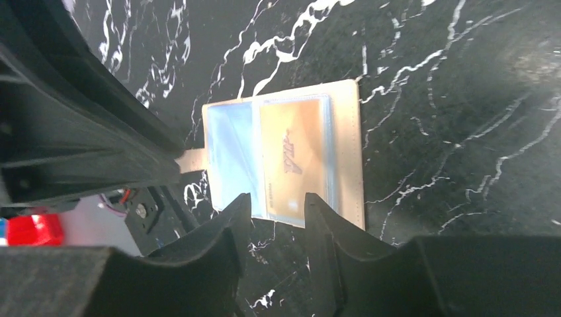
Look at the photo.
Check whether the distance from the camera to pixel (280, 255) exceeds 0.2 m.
yes
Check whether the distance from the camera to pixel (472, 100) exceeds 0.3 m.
no
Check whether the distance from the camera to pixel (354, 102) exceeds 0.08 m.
yes
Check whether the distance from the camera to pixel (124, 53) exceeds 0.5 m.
no
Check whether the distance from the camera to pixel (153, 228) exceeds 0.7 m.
no
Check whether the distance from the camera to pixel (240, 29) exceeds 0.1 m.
yes
